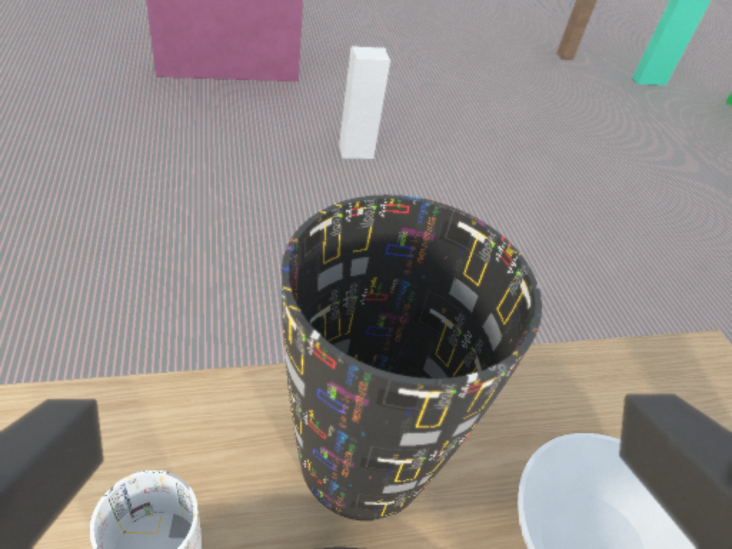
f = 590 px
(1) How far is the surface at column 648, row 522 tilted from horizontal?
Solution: 48°.
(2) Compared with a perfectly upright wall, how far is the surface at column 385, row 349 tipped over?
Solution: 7°.
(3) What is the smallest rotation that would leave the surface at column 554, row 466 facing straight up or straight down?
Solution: 55°.
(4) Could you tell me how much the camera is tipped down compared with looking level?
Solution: 44°.
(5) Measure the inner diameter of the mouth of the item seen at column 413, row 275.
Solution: 93mm.
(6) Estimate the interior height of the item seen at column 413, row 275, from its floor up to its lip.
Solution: 136mm.
